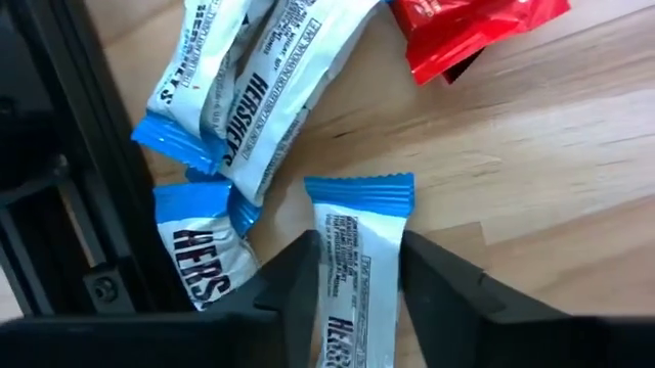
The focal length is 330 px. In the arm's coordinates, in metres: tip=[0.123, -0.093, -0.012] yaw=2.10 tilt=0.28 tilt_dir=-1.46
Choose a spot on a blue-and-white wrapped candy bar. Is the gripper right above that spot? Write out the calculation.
Blue-and-white wrapped candy bar: pixel (357, 255)
Going straight down, the gripper lands at: (361, 244)
Error right in the picture ≈ 0.002 m
Error up in the picture ≈ 0.003 m
Picture right, in the arm's axes = (cos(yaw), sin(yaw)) = (cos(2.10), sin(2.10)) = (-0.505, 0.863)
Picture up, in the arm's axes = (-sin(yaw), cos(yaw)) = (-0.863, -0.505)
Move = error right × picture right + error up × picture up = 0.002 × (-0.505, 0.863) + 0.003 × (-0.863, -0.505) = (-0.004, 0.000) m
Target = tip + move = (0.123, -0.093) + (-0.004, 0.000) = (0.119, -0.093) m
Distance to move = √((-0.004)² + 0.000²) = 0.004 m
Lined up (within 0.02 m)? 0.004 < 0.02, so yes
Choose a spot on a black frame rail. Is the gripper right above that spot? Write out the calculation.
Black frame rail: pixel (61, 175)
Going straight down, the gripper lands at: (361, 244)
Error right in the picture ≈ -0.099 m
Error up in the picture ≈ 0.023 m
Picture right, in the arm's axes = (cos(yaw), sin(yaw)) = (cos(2.10), sin(2.10)) = (-0.505, 0.863)
Picture up, in the arm's axes = (-sin(yaw), cos(yaw)) = (-0.863, -0.505)
Move = error right × picture right + error up × picture up = -0.099 × (-0.505, 0.863) + 0.023 × (-0.863, -0.505) = (0.030, -0.097) m
Target = tip + move = (0.123, -0.093) + (0.030, -0.097) = (0.153, -0.190) m
Distance to move = √(0.030² + (-0.097)²) = 0.102 m
Lined up (within 0.02 m)? 0.102 ≥ 0.02, so no
